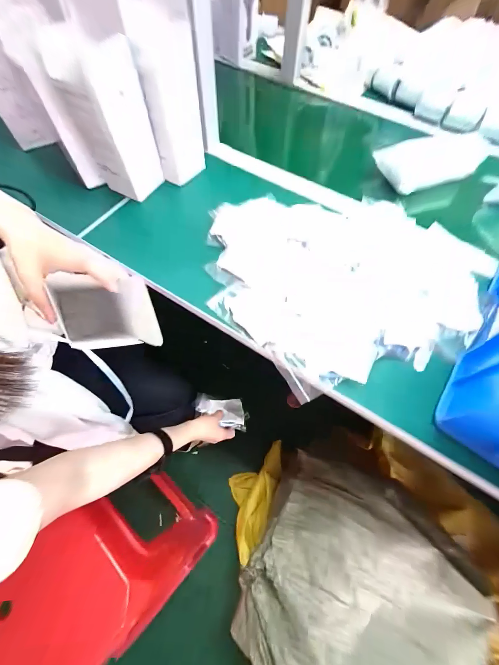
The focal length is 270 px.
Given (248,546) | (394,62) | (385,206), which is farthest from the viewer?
(248,546)

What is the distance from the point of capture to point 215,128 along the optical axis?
580 millimetres

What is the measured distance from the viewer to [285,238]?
17.23 inches

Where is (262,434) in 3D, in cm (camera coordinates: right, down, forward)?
(5.9, 45.2, 119.1)

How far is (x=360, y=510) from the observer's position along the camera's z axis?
586 millimetres

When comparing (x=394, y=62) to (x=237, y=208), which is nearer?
(x=237, y=208)

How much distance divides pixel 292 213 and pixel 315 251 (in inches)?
3.60

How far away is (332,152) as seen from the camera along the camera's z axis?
2.345 ft

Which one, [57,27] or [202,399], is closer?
[57,27]

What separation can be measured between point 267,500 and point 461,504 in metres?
0.587

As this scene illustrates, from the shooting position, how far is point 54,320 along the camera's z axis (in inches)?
11.16

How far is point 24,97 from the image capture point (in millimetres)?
454

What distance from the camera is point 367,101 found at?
0.647 metres

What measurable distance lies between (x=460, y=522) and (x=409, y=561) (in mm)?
528

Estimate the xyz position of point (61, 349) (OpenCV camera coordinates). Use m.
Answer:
(-0.279, 0.025, 0.401)

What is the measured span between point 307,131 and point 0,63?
57.2cm

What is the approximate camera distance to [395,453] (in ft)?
3.180

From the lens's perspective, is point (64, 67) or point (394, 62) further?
point (394, 62)

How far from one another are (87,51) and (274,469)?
3.170ft

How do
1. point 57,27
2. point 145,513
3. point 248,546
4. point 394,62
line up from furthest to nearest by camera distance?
point 145,513, point 248,546, point 394,62, point 57,27

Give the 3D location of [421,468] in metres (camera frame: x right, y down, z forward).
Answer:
(0.578, 0.458, 0.909)

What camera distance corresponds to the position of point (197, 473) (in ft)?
3.495

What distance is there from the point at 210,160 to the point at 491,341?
0.550 metres
